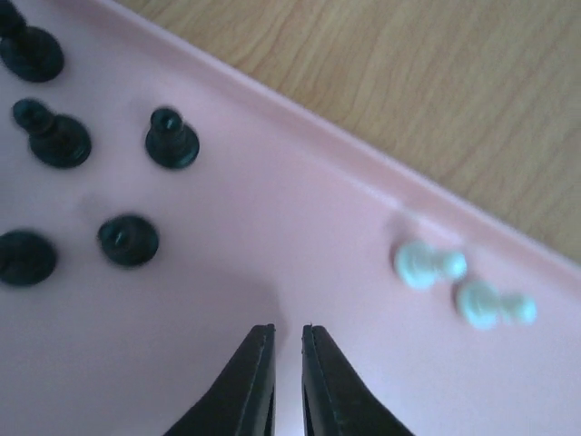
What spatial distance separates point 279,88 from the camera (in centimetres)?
12.4

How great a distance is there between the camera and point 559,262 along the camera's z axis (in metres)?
0.124

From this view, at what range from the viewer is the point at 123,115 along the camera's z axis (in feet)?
0.352

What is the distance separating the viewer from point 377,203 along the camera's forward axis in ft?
0.405

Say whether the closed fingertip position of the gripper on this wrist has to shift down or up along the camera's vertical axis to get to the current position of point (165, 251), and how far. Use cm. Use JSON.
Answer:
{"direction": "up", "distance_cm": 2.5}

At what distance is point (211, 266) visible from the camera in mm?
107

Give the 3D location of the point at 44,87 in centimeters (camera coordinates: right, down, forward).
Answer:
(-7.1, -3.9, 10.3)

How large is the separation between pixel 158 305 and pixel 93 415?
0.033m

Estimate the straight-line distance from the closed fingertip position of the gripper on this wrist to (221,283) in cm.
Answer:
2.8

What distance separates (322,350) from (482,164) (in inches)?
4.21

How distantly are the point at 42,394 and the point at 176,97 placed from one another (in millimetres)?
92

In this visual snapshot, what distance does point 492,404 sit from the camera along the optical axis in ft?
0.404

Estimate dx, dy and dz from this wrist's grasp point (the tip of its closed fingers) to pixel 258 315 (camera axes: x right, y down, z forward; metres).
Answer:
(-0.010, -0.005, 0.014)

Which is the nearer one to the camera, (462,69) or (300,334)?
(300,334)

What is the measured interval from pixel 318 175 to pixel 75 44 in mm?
85

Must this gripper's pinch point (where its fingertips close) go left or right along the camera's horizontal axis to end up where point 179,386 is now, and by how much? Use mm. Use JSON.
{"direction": "left", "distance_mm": 32}

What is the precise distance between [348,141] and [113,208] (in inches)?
2.89

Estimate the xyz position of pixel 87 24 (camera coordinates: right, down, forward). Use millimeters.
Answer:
(-61, -59, 107)

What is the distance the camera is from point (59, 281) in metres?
0.097

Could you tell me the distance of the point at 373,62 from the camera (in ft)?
0.441

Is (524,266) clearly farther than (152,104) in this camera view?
Yes

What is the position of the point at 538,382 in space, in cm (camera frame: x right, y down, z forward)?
(9.2, 6.0, 12.9)

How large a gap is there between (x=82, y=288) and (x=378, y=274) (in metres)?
0.091

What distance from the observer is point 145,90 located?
0.110m
